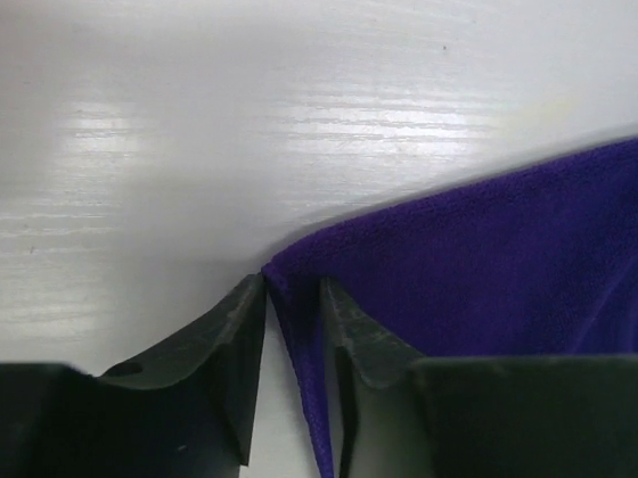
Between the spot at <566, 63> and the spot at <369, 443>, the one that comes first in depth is the spot at <369, 443>.
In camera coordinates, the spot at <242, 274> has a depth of 0.148 meters.
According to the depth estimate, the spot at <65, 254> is 0.131 meters from the camera.
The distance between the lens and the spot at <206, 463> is 0.071 meters.
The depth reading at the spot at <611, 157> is 0.176 meters.
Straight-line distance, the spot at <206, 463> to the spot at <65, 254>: 0.089 meters.
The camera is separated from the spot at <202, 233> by 0.141 meters.
